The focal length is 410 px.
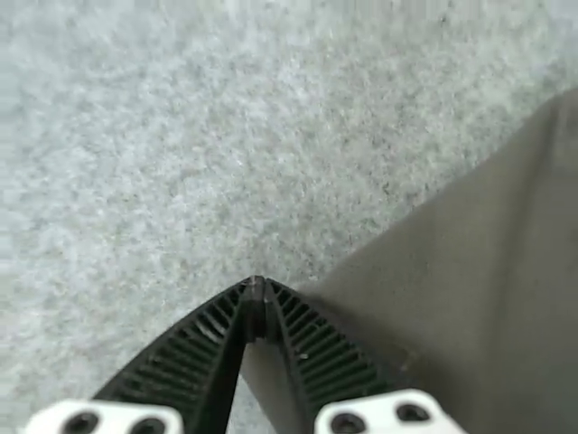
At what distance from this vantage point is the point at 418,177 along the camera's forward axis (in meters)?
0.154

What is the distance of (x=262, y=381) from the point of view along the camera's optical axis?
0.419 feet

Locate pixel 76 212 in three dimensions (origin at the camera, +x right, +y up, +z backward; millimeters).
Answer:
(-72, 1, -146)

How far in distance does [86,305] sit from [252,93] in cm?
9.6

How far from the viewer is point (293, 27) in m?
0.165

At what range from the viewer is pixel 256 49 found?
0.162m

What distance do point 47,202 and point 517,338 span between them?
0.166 meters

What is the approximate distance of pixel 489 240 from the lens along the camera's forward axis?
0.139 metres

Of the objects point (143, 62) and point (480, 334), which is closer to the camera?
point (480, 334)

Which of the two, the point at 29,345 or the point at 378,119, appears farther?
the point at 378,119

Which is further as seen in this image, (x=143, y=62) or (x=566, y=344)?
(x=143, y=62)

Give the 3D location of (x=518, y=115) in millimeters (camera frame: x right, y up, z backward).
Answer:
(93, 38, -161)

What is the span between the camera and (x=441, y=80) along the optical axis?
163mm

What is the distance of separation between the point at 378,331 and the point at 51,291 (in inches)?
4.36

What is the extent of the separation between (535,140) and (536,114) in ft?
0.059

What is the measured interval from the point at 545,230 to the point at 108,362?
0.503 feet

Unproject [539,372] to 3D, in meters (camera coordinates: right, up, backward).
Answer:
(0.084, -0.051, -0.133)

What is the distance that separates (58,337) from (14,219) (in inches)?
1.74

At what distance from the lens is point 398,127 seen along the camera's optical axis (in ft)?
0.517

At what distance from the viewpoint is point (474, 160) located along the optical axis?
0.513 feet

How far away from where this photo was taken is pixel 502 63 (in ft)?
0.542
